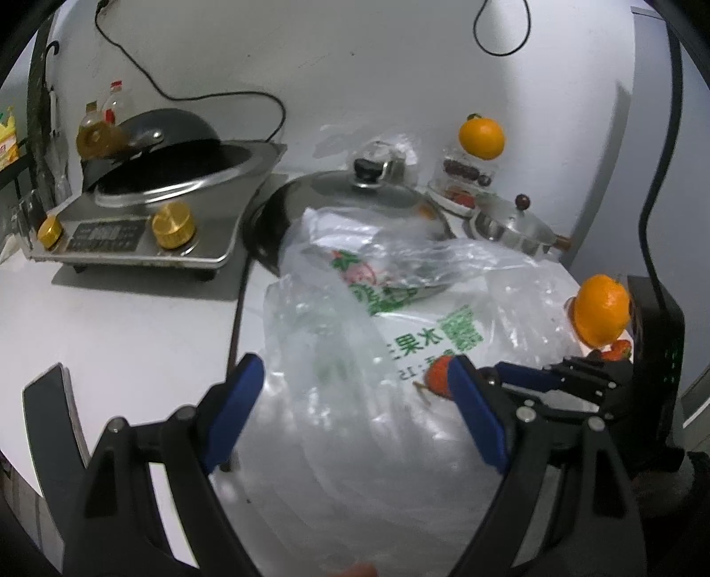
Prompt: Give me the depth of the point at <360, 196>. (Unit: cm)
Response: 34.1 centimeters, roughly.

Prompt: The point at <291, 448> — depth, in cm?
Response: The camera is 15.7 centimeters from the point at <291, 448>.

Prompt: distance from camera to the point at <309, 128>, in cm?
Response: The camera is 52.8 centimeters from the point at <309, 128>.

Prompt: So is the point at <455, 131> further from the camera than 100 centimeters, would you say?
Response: no

